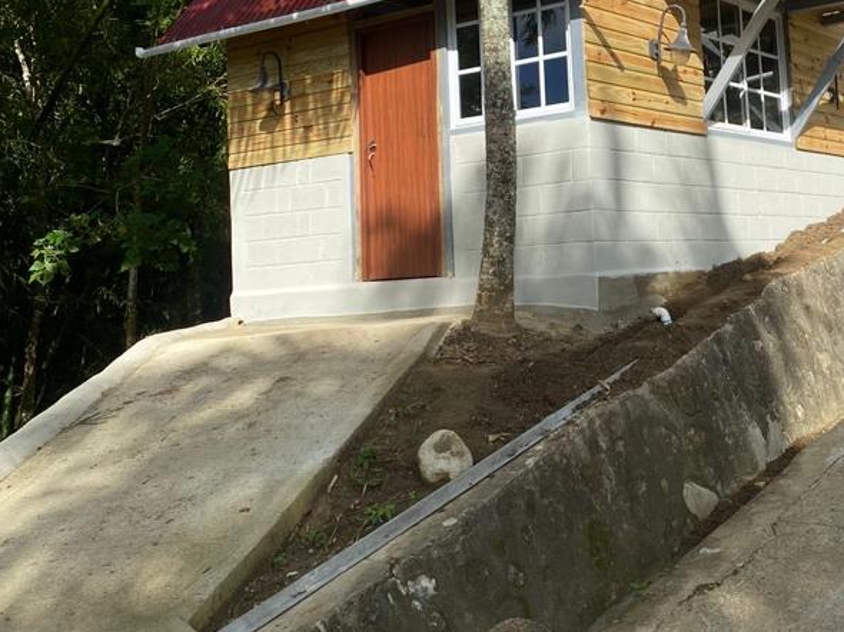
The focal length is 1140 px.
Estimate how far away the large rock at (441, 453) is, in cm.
572.3
